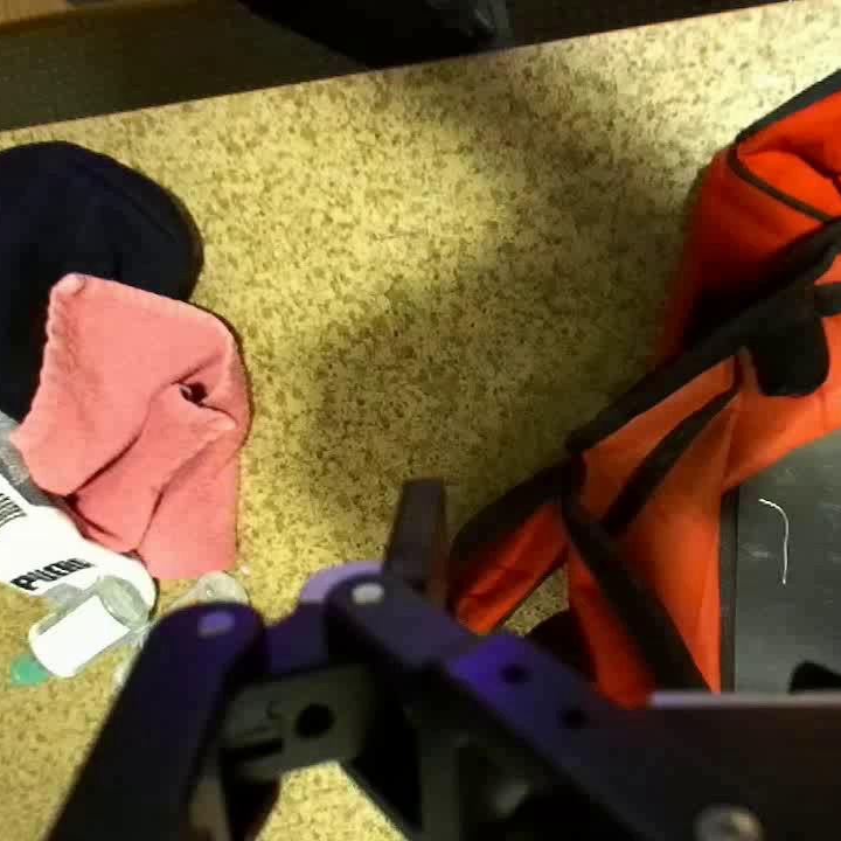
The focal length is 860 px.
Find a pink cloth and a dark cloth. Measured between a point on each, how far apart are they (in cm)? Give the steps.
Pink cloth: at (127, 439), depth ~ 47.0 cm
Dark cloth: at (40, 214), depth ~ 43.9 cm
Offset across the image ~ 12.0 cm
Depth offset = 47.0 - 43.9 = 3.1 cm
Distance = sqrt(offset across the image**2 + depth offset**2) = sqrt(12.0**2 + 3.1**2) = 12.4 cm
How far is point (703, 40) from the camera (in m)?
0.408
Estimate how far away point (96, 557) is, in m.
0.494
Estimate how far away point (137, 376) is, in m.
0.460
